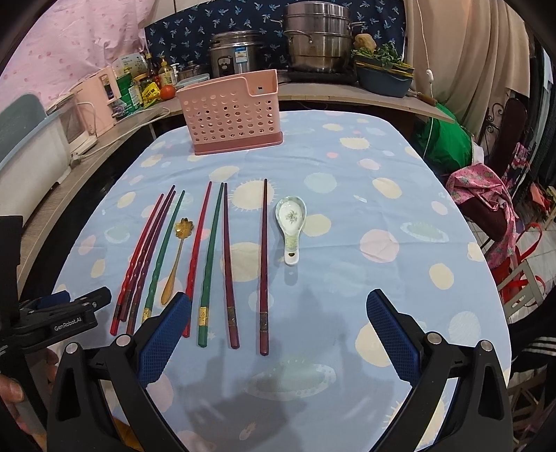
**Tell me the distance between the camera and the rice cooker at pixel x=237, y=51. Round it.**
67 cm.

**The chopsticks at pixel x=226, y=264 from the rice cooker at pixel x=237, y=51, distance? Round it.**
90 cm.

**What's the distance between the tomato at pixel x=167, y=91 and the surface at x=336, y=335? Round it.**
106 cm.

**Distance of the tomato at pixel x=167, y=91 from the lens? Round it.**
74 cm.

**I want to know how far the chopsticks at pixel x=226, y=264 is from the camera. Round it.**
23 cm.

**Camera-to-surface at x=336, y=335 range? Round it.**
17 cm.

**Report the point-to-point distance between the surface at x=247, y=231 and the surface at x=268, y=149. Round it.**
20 cm.

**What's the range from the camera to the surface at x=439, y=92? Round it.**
77 cm.

